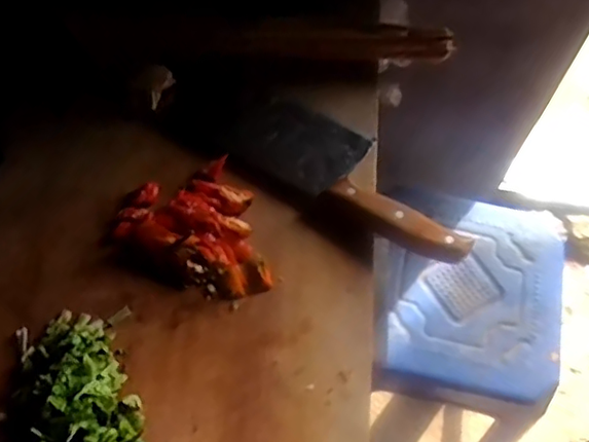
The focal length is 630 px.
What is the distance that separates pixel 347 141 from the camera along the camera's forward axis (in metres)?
0.555

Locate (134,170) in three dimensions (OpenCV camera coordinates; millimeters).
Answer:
(-137, -43, 534)

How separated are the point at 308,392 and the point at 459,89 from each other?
71.6 cm

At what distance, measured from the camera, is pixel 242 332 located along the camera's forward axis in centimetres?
46.5

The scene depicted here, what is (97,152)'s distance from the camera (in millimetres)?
538

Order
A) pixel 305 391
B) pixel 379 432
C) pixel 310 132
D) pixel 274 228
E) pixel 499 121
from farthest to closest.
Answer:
pixel 379 432
pixel 499 121
pixel 310 132
pixel 274 228
pixel 305 391

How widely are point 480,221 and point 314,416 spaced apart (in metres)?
0.545

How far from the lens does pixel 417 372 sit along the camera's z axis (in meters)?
0.810

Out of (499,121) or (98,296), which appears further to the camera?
(499,121)

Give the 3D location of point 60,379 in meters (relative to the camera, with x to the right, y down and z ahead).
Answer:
(-0.157, 0.106, 0.418)

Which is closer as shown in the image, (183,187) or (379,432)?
(183,187)

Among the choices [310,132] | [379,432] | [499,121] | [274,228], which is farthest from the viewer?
[379,432]

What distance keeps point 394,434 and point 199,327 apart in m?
0.858

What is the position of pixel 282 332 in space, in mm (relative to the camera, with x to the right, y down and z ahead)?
(-9, 84, 470)

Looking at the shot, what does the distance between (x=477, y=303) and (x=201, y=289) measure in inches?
19.66

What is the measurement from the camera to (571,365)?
1.342 m

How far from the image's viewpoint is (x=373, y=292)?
497mm

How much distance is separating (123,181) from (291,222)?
0.478ft

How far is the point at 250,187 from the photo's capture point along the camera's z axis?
52.4cm

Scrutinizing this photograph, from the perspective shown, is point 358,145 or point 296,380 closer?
point 296,380

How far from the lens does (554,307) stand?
849 mm

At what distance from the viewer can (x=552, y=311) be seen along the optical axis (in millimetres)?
846

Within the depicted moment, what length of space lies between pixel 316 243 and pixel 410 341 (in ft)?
1.188
